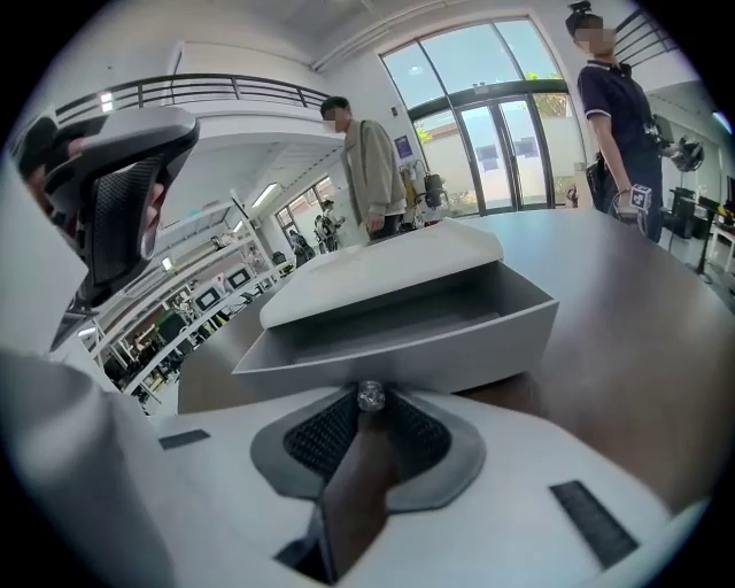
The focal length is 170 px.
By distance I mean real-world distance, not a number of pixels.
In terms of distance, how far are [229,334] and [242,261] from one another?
1.685m

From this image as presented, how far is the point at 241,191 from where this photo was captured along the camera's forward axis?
9.362 feet

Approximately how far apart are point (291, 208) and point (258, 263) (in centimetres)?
445.3

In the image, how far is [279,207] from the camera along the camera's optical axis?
5.028 m

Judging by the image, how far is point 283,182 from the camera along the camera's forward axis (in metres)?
3.798

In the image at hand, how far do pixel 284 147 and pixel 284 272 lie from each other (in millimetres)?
3566

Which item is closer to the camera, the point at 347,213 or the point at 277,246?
the point at 347,213

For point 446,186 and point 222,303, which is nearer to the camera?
point 222,303

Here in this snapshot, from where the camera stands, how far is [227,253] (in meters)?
1.423

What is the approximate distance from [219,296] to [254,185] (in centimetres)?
291.8

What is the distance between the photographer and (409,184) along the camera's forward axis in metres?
3.076

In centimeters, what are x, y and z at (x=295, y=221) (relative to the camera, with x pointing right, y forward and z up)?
(-265.9, 535.8, 255.3)

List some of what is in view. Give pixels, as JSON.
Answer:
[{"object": "small shiny knob", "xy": [369, 395]}, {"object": "drawer", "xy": [405, 343]}]

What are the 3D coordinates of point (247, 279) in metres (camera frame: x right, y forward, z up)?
(-1.381, 1.642, 0.169)

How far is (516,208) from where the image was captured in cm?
285.1

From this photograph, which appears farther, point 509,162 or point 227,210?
point 509,162

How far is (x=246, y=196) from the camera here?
3078 mm

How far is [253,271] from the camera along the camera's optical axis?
1.707 meters
